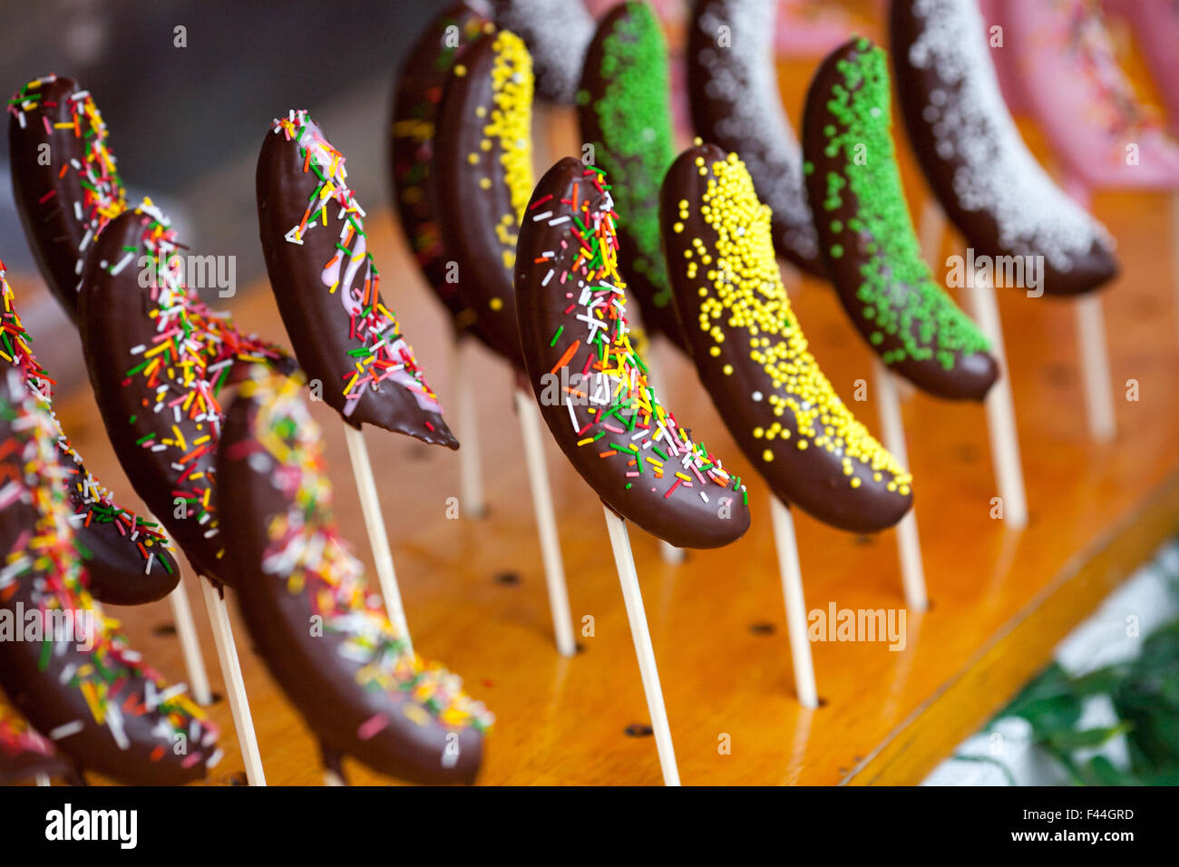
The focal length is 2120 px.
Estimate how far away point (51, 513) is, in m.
0.67
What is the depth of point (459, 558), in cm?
100.9
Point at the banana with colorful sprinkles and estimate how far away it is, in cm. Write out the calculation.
Location: (330, 591)
Edge pixels: (231, 407), (423, 783)
Apparent size = √((423 − 231)² + (783 − 407)²) = 422 px
Actual size ≈ 13.2 cm
Depth = focal length × actual size ÷ apparent size = 2120 × 13.2 ÷ 422 = 66.3 cm
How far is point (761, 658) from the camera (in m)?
0.93
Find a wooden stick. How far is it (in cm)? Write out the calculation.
Location: (643, 646)
Edge pixels: (608, 506), (673, 784)
Apparent size = √((673 − 608)² + (784 − 506)²) = 285 px
Actual size ≈ 10.7 cm
Depth = focal length × actual size ÷ apparent size = 2120 × 10.7 ÷ 285 = 79.6 cm
